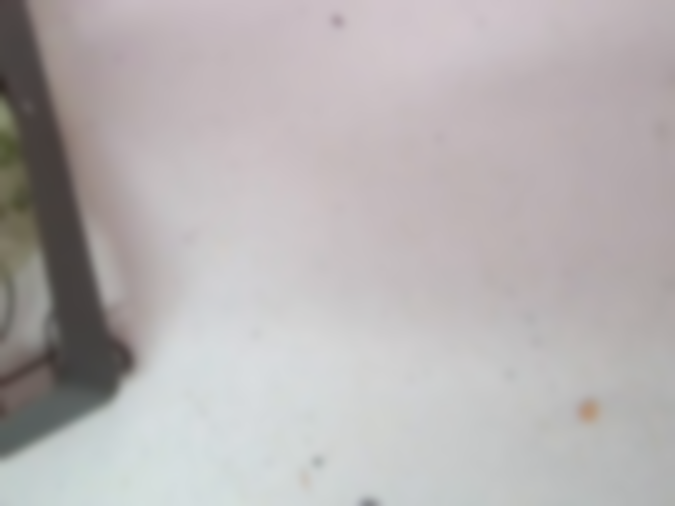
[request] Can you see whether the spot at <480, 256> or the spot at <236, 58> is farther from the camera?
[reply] spot at <236, 58>
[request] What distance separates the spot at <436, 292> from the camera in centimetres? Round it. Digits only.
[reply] 28
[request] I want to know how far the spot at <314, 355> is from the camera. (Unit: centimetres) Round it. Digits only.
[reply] 28
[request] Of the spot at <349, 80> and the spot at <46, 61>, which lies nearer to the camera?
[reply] spot at <349, 80>
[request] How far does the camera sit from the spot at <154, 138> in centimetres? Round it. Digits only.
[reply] 34
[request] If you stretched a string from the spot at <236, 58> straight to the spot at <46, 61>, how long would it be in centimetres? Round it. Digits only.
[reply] 15
